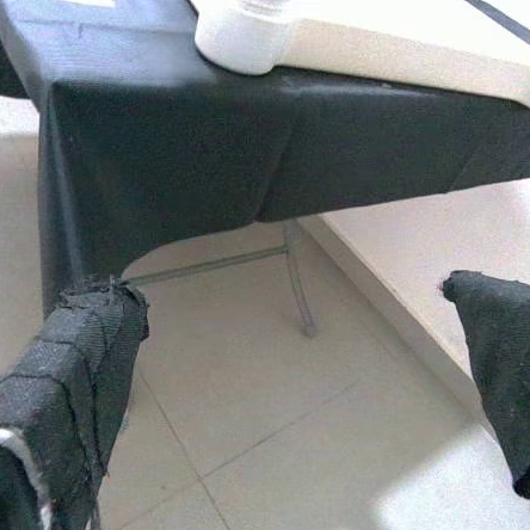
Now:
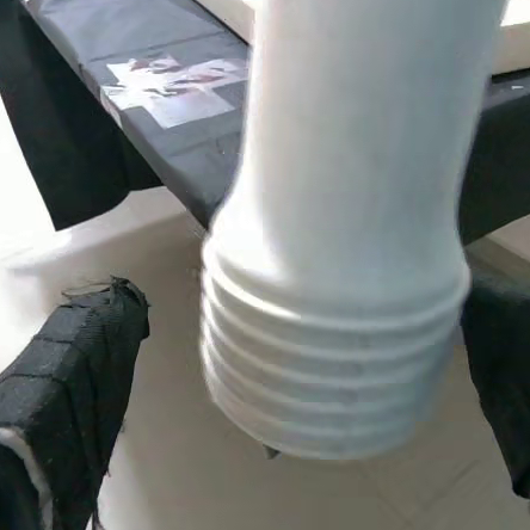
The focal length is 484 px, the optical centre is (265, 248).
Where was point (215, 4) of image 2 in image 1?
out of view
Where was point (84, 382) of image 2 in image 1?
on the gripper
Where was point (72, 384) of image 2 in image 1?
on the gripper
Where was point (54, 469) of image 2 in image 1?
on the gripper
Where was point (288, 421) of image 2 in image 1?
moved
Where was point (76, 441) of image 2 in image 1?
on the gripper
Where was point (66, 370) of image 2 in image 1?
on the gripper
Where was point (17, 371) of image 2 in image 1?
on the gripper
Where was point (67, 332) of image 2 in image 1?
on the gripper
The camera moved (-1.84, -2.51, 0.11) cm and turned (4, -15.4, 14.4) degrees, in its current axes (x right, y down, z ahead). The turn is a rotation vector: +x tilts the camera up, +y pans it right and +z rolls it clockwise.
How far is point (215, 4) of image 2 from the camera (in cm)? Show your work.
Same point in image 1: out of view, so can't triangulate
Depth by eye: about 44.8 cm
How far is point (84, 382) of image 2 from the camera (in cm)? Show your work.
Same point in image 1: it moves with the camera, so can't triangulate
Depth by eye: about 7.1 cm
